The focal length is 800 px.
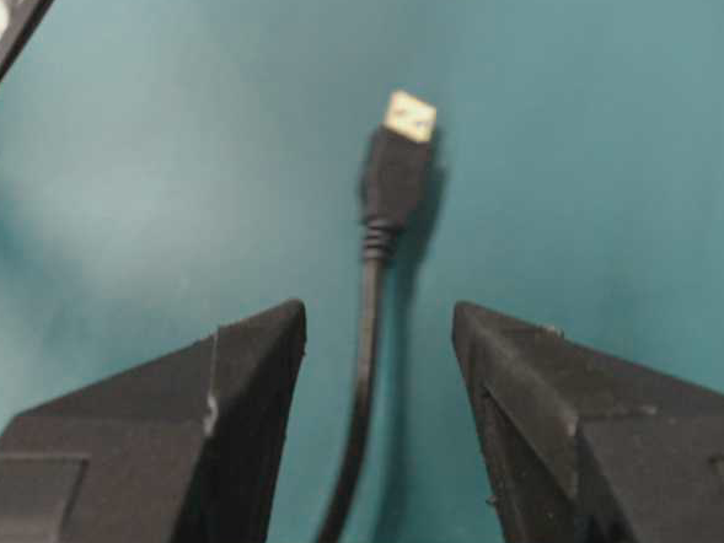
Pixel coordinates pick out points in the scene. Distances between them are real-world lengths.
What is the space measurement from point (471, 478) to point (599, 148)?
0.093 metres

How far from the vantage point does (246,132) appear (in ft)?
0.713

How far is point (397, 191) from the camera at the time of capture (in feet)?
0.638

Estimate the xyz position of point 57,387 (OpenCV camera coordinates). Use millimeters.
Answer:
(-73, 28, 191)

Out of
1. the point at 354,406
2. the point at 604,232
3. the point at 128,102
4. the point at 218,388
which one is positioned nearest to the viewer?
the point at 218,388

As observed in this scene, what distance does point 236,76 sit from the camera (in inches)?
8.82

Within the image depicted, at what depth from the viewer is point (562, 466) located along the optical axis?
0.094 metres

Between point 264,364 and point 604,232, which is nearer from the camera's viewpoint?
point 264,364

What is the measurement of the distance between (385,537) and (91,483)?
0.106 meters

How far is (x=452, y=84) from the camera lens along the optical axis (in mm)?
220

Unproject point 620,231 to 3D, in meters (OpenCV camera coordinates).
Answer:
(0.064, -0.010, 0.200)

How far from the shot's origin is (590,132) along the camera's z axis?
8.33 inches

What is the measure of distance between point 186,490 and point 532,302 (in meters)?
0.129

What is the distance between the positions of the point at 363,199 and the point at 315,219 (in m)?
0.015

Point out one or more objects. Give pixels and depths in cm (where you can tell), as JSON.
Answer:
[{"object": "plug", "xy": [396, 176], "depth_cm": 19.6}, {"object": "wire", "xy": [365, 339]}]

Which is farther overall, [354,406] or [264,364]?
[354,406]

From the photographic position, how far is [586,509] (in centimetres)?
8.8

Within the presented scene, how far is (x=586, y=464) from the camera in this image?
0.297 ft
